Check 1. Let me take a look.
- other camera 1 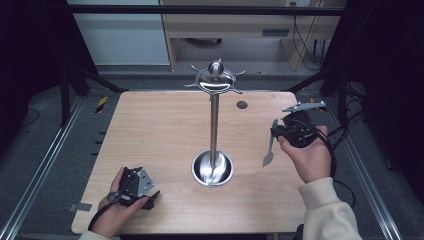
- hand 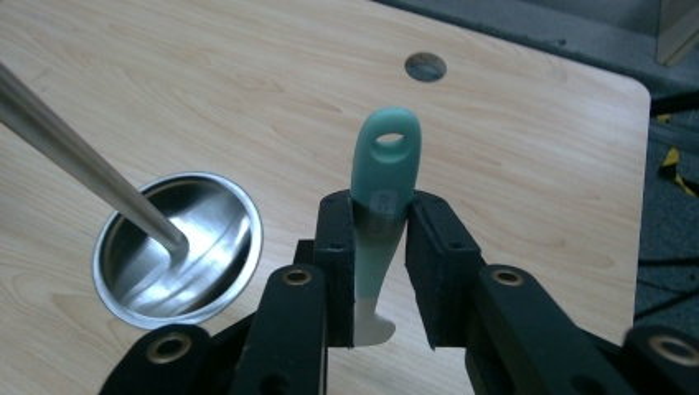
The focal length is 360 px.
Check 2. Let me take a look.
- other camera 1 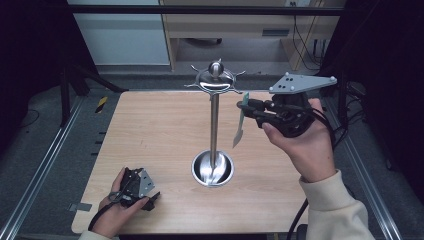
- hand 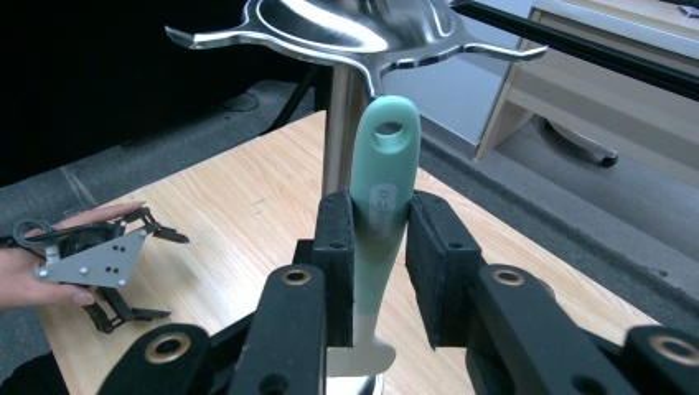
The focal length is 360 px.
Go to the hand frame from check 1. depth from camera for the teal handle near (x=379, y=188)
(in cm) 9.6 cm.
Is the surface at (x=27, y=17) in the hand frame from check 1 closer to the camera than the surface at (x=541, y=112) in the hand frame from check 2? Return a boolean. True
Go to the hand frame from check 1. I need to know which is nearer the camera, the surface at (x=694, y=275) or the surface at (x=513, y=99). The surface at (x=513, y=99).
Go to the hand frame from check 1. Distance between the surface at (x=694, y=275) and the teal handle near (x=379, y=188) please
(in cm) 131.9 cm.
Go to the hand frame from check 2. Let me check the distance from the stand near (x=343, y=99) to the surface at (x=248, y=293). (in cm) 38.9 cm.
